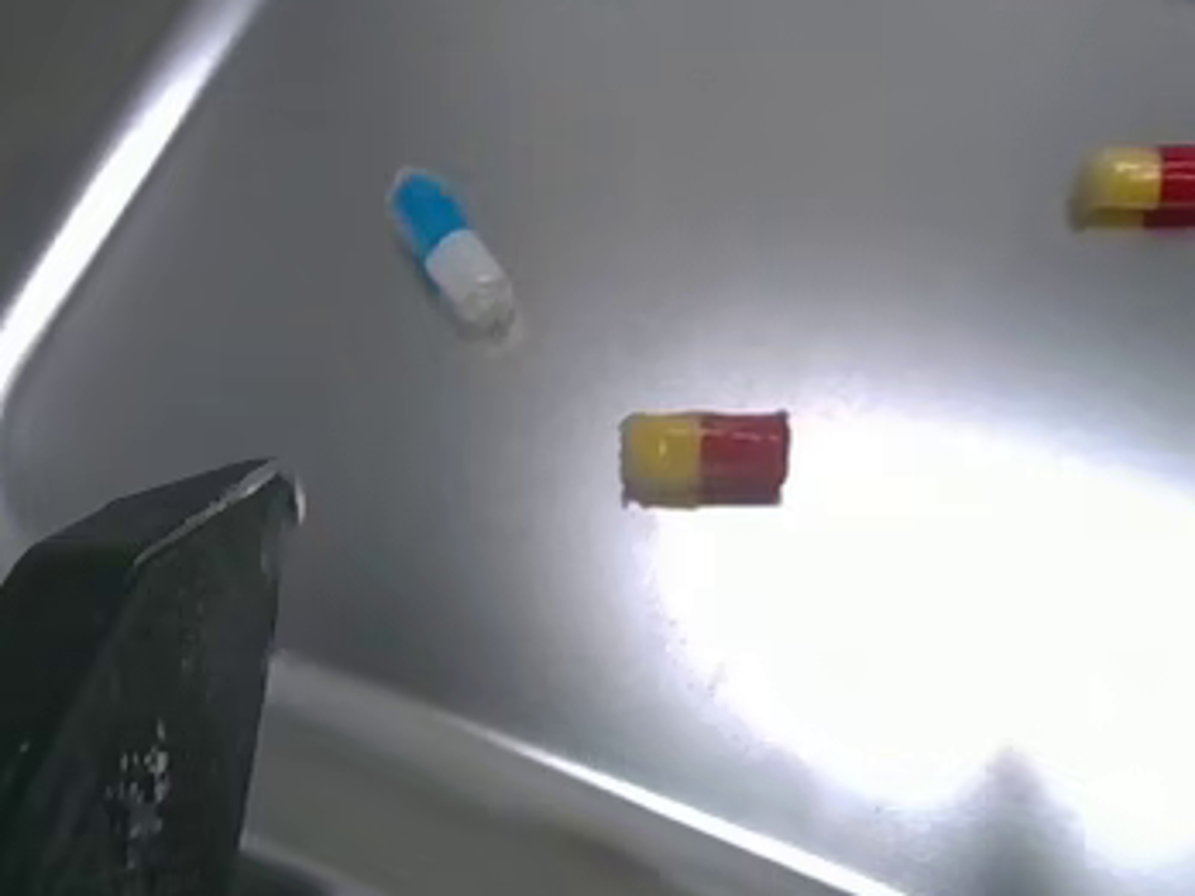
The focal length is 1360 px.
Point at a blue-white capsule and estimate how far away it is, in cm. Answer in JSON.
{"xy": [454, 242], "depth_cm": 15.6}
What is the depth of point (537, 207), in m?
0.166
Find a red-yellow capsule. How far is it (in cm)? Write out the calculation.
Location: (702, 454)
Edge pixels: (619, 461), (788, 461)
Apparent size = 788 - 619 = 169 px
Actual size: about 1.9 cm
Distance = focal length * actual size / apparent size = 1360 * 1.9 / 169 = 15.3 cm
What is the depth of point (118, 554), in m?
0.075
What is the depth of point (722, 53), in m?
0.175
